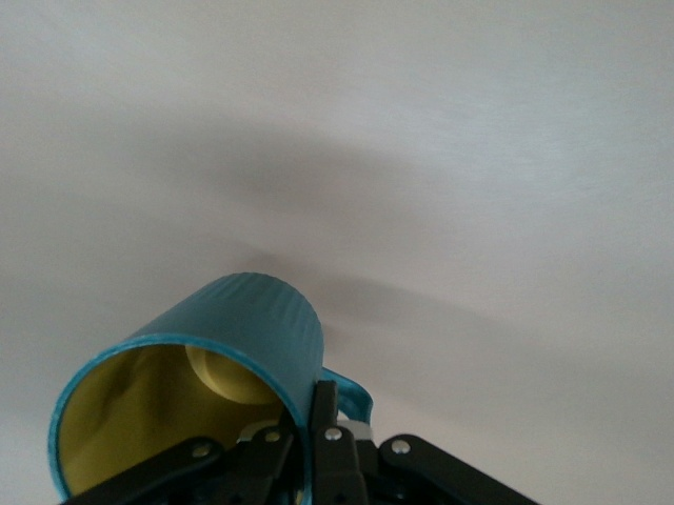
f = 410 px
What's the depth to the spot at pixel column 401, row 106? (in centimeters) 25.0 cm
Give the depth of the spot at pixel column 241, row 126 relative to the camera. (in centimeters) 26.3 cm
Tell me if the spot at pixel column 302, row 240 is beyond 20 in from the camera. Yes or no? No
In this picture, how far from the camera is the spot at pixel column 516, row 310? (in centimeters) 27.2 cm
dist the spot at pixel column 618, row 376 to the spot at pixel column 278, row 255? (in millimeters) 246 mm
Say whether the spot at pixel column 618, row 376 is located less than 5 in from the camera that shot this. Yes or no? No
